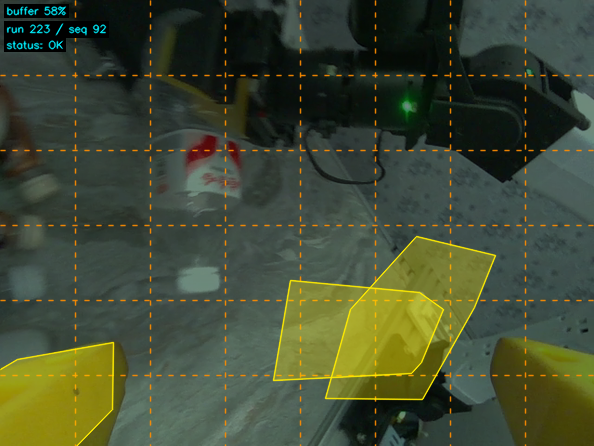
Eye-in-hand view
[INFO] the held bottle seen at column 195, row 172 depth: 27.1 cm
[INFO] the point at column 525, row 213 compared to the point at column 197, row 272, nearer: the point at column 197, row 272
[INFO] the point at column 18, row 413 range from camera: 6.1 cm
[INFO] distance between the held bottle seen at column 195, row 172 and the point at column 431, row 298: 62.6 cm
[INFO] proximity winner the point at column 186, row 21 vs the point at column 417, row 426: the point at column 186, row 21
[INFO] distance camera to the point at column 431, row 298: 75.3 cm
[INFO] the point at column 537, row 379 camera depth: 7.5 cm
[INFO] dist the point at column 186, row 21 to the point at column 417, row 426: 64.1 cm
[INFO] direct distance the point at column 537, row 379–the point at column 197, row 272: 41.5 cm
